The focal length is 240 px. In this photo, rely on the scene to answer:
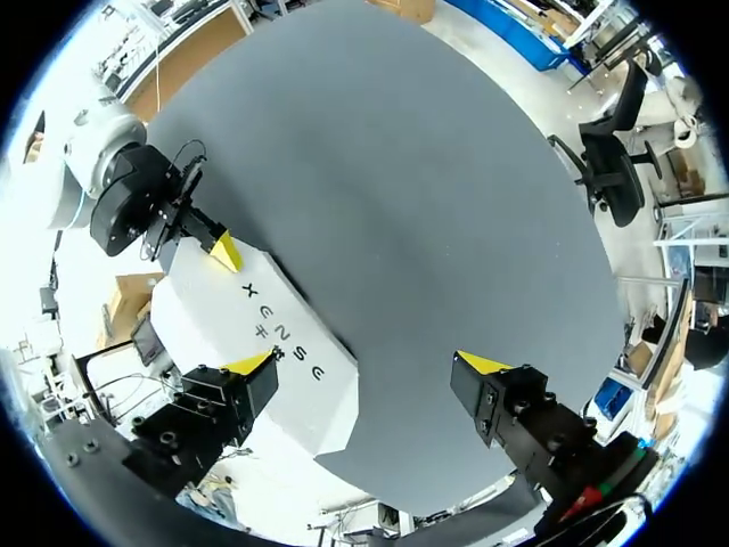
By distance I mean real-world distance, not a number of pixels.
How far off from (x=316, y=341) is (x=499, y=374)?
0.689 feet

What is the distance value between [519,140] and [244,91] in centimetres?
50.1

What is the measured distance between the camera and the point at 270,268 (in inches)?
10.60

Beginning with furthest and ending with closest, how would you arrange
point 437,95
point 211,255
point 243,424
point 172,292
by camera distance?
point 437,95 → point 211,255 → point 172,292 → point 243,424

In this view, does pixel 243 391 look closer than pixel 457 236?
Yes

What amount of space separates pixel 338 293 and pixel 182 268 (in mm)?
199

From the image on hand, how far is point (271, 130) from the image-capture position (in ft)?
1.011

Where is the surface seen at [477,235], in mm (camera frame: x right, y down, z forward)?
(155, -54, 309)

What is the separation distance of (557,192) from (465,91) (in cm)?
23.6

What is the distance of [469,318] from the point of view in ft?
1.029

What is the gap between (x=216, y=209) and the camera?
314mm

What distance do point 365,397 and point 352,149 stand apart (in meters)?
0.358

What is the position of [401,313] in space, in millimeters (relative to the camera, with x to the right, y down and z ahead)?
(46, 53, 315)

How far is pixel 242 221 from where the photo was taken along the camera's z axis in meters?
0.314

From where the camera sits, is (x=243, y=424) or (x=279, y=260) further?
(x=279, y=260)

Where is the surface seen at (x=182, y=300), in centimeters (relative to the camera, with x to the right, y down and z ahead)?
(-14.1, 2.0, 14.3)

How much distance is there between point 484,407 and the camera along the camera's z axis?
0.075 metres

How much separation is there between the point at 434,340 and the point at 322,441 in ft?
0.679

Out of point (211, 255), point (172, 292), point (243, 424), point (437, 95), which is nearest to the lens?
point (243, 424)

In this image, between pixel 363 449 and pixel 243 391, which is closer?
pixel 243 391

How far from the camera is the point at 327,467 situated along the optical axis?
1.083 feet

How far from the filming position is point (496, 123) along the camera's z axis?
11.83 inches

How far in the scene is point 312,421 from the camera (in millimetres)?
171
